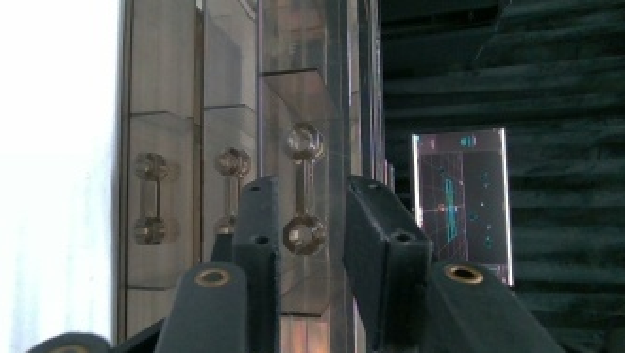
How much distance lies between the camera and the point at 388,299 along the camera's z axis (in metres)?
0.077

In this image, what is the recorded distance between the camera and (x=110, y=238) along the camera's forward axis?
0.159m

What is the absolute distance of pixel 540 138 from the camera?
1.977 m

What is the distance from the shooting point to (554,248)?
1.940m

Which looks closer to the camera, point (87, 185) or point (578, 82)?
point (87, 185)

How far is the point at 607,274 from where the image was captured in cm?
190.8

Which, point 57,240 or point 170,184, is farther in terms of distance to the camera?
point 170,184

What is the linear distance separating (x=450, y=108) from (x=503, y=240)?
68.7 centimetres

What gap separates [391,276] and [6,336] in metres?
0.116

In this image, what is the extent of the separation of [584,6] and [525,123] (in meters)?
0.593

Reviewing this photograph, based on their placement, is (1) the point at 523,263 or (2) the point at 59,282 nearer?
(2) the point at 59,282

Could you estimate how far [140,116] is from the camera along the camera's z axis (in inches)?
6.52

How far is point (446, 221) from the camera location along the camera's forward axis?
5.648 feet

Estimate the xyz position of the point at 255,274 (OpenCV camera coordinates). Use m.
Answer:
(-0.010, 0.018, 0.074)

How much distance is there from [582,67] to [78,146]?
2.305m

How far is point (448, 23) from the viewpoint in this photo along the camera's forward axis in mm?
1573

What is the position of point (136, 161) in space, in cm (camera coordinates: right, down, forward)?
(-6.9, -0.6, 15.6)

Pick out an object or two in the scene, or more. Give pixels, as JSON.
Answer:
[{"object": "clear dumbbell-shaped handle", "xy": [304, 189]}]
